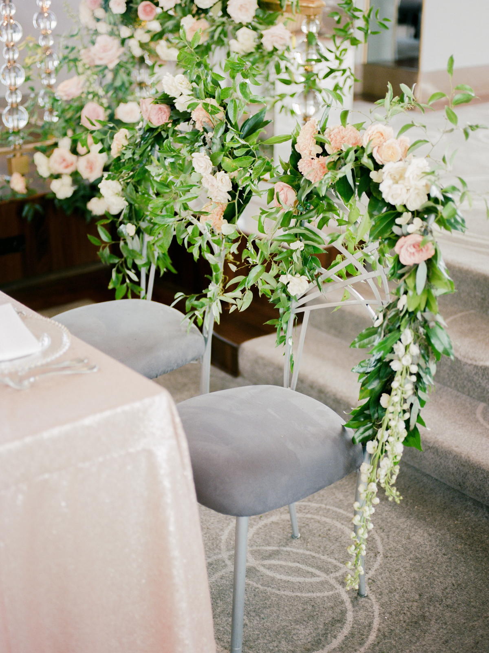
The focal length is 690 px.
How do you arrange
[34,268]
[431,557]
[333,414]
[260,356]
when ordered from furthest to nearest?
1. [34,268]
2. [260,356]
3. [431,557]
4. [333,414]

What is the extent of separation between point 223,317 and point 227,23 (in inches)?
41.6

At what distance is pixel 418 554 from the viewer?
166 centimetres

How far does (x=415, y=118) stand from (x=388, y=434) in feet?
12.0

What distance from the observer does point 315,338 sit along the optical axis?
248 centimetres

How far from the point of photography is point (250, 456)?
1.24 m

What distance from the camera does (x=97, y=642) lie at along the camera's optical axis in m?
1.03

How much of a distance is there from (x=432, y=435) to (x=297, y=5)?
1503 millimetres

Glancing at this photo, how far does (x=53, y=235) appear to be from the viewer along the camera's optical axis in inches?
119

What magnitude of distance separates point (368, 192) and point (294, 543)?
36.8 inches

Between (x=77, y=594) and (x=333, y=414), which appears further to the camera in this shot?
(x=333, y=414)

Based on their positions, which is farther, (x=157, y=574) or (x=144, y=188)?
(x=144, y=188)

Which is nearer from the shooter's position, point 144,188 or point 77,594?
point 77,594

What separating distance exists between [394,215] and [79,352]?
0.55 meters

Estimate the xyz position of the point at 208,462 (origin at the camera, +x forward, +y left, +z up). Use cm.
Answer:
(124, 7, -24)

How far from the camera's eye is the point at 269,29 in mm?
2320

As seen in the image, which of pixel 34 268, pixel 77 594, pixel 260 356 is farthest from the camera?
pixel 34 268

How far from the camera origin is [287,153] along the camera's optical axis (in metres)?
3.57

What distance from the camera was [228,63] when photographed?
1.34 metres

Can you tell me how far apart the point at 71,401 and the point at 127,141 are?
96 cm

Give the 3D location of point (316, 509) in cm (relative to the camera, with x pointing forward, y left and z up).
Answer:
(184, -19, -49)

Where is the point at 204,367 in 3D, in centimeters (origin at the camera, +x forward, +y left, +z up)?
(177, 10, -10)

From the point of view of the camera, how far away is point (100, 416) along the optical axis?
90cm
